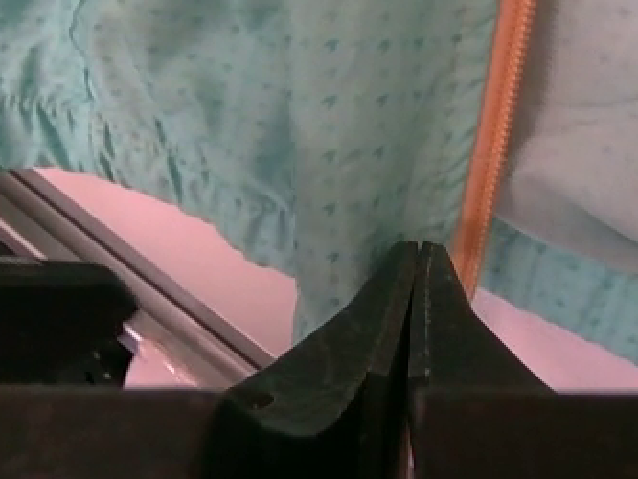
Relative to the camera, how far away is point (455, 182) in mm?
155

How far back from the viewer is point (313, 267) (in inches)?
6.35

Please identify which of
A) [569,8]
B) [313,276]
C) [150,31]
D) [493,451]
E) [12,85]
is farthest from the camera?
[12,85]

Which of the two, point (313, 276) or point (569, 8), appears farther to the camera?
point (313, 276)

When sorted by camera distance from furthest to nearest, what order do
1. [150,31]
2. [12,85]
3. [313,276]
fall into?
[12,85] → [150,31] → [313,276]

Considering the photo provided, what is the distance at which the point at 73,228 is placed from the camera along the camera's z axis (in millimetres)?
291

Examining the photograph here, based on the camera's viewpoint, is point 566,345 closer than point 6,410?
No

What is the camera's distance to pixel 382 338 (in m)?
0.097

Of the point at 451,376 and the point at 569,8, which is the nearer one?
the point at 451,376

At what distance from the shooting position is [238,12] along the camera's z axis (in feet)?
0.591

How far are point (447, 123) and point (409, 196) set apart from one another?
17 mm

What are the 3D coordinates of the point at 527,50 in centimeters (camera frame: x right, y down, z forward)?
(4.2, -3.8, 14.5)

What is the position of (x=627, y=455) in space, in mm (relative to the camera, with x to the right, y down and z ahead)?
(13, 9, 31)

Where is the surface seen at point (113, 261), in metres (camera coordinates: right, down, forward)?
(-0.071, 0.007, 0.281)

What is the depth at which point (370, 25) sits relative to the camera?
0.139 metres

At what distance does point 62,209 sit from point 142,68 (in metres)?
0.113

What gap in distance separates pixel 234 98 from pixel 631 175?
0.096 meters

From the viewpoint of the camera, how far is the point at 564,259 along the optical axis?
0.159 m

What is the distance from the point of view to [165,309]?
27.3cm

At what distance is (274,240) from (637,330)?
3.65 inches

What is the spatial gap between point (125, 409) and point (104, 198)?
24.4 cm

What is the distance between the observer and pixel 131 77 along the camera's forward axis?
7.84 inches
